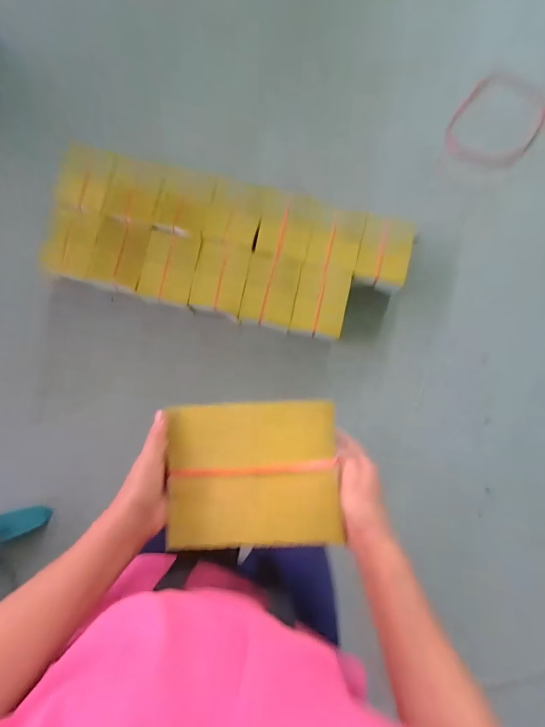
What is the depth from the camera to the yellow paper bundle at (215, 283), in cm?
110.3
